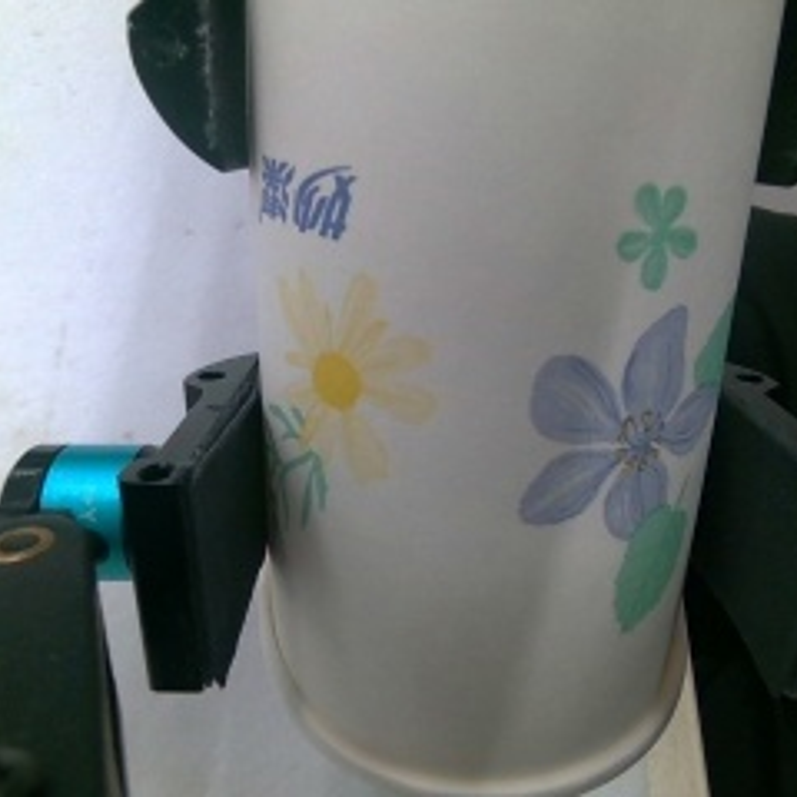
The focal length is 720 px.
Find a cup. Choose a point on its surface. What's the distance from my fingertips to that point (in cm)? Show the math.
Where the fingertips would meet: at (470, 445), depth: about 11.4 cm
Cup: at (486, 413), depth: about 6.9 cm
Forward = object depth - fingertip depth = 6.9 - 11.4 = -4.5 cm
Right of the fingertips: about -0.2 cm
Down from the fingertips: about -0.6 cm
Distance = sqrt(forward^2 + right^2 + down^2) = sqrt((-4.5)^2 + (-0.2)^2 + (-0.6)^2) = 4.5 cm
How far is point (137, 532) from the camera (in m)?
0.071
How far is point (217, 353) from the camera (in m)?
0.189
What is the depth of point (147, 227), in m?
0.204
